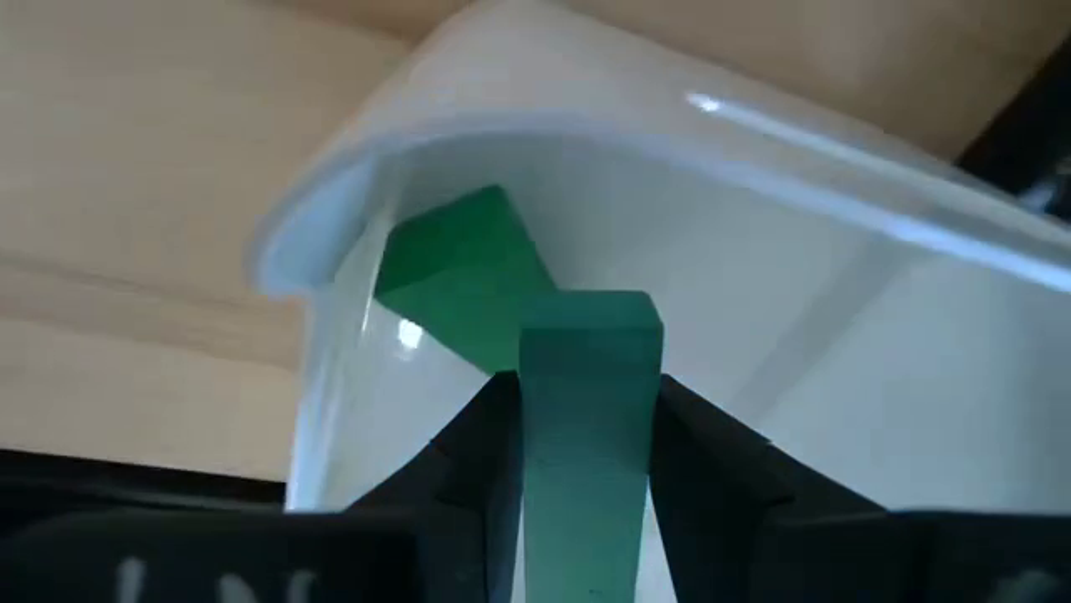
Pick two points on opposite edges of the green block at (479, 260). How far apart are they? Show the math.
Real size ≈ 3.8 cm
Endpoints: (431, 334), (513, 209)
Apparent size = √((513 - 431)² + (334 - 209)²) = 149 px
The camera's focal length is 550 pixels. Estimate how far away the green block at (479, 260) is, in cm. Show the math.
Distance from the camera = focal length × real size / apparent size = 550 × 3.8 / 149 = 14.0 cm
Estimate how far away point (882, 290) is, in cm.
16.4
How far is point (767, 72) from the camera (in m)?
0.125
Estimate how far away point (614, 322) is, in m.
0.088
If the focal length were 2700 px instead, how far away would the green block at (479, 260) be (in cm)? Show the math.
Distance from the camera = focal length × real size / apparent size = 2700 × 3.8 / 149 = 68.9 cm
